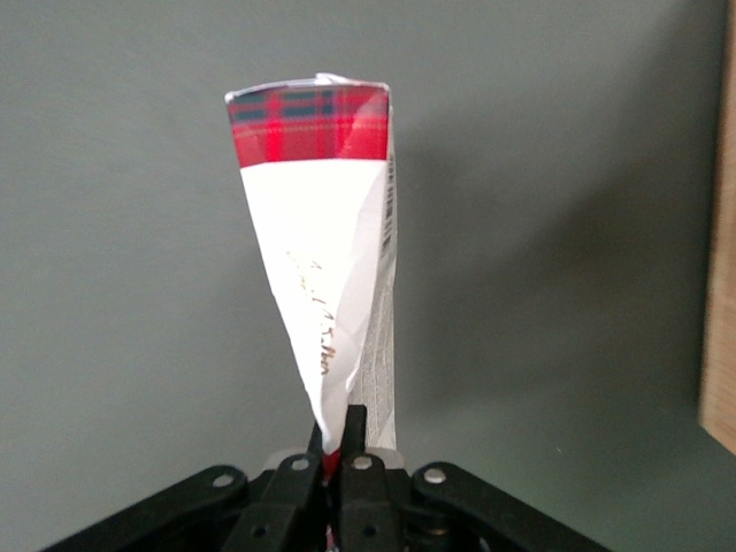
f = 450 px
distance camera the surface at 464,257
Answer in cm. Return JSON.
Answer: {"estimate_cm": 32.6}
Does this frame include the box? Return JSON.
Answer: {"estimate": true}
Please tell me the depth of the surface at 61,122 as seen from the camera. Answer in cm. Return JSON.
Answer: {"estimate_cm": 29.2}
